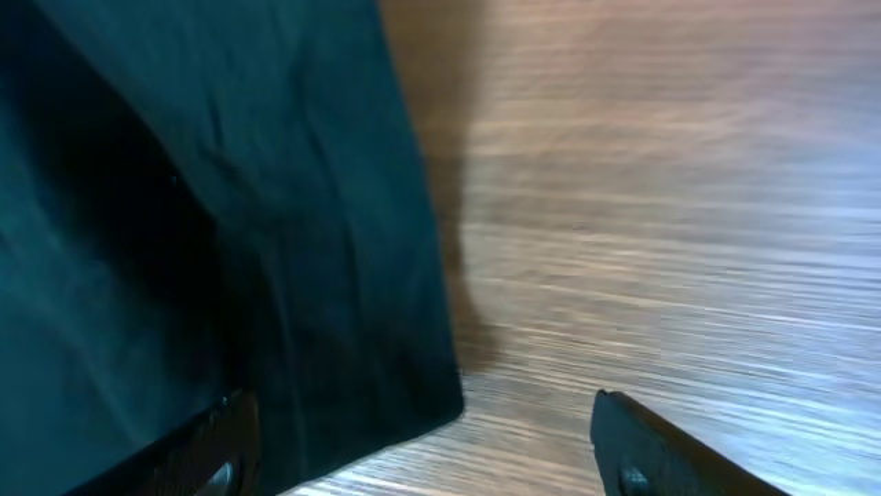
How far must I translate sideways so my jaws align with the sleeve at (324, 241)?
Probably 37 mm to the left.
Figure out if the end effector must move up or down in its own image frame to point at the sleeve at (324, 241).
It's up.
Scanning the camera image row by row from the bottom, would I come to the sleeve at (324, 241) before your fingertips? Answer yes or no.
No.
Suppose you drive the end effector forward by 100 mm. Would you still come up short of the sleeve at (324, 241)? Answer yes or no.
no
